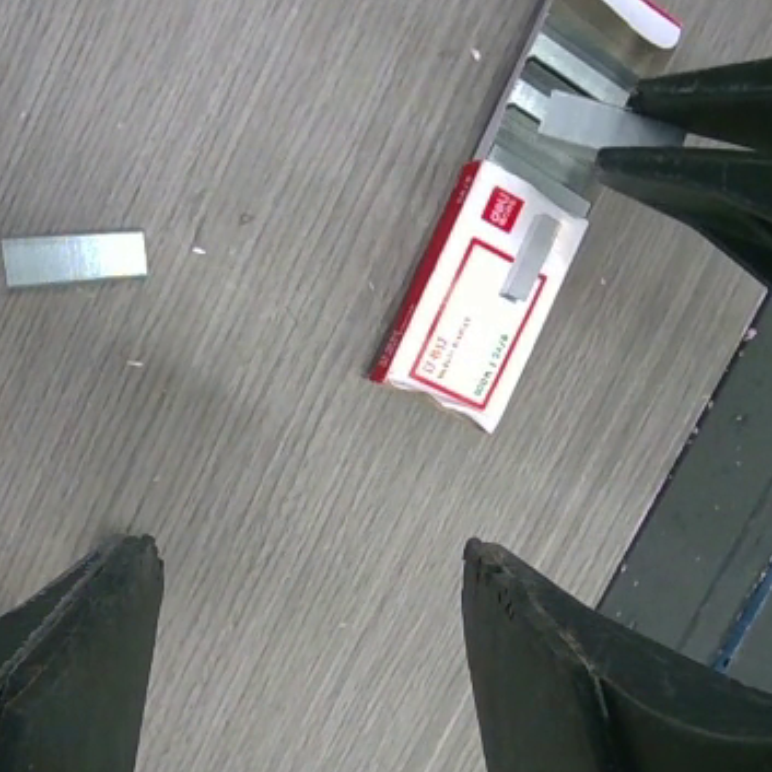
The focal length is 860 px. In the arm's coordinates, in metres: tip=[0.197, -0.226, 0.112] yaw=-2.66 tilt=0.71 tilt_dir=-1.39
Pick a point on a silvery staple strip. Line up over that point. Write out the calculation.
Silvery staple strip: pixel (112, 254)
Going straight down, the gripper lands at: (221, 446)
Error right in the picture ≈ -0.028 m
Error up in the picture ≈ 0.053 m
Picture right, in the arm's axes = (cos(yaw), sin(yaw)) = (cos(-2.66), sin(-2.66)) = (-0.886, -0.463)
Picture up, in the arm's axes = (-sin(yaw), cos(yaw)) = (0.463, -0.886)
Move = error right × picture right + error up × picture up = -0.028 × (-0.886, -0.463) + 0.053 × (0.463, -0.886) = (0.049, -0.034) m
Goal = tip + move = (0.197, -0.226) + (0.049, -0.034) = (0.246, -0.260) m
Distance to move = √(0.049² + (-0.034)²) = 0.060 m
Lined up before moving (within 0.02 m)? 0.060 ≥ 0.02, so no
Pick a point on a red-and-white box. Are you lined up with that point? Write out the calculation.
Red-and-white box: pixel (462, 337)
Going straight down, the gripper lands at: (221, 446)
Error right in the picture ≈ 0.068 m
Error up in the picture ≈ 0.030 m
Picture right, in the arm's axes = (cos(yaw), sin(yaw)) = (cos(-2.66), sin(-2.66)) = (-0.886, -0.463)
Picture up, in the arm's axes = (-sin(yaw), cos(yaw)) = (0.463, -0.886)
Move = error right × picture right + error up × picture up = 0.068 × (-0.886, -0.463) + 0.030 × (0.463, -0.886) = (-0.046, -0.058) m
Goal = tip + move = (0.197, -0.226) + (-0.046, -0.058) = (0.151, -0.284) m
Distance to move = √((-0.046)² + (-0.058)²) = 0.074 m
Lined up (within 0.02 m)? 0.074 ≥ 0.02, so no
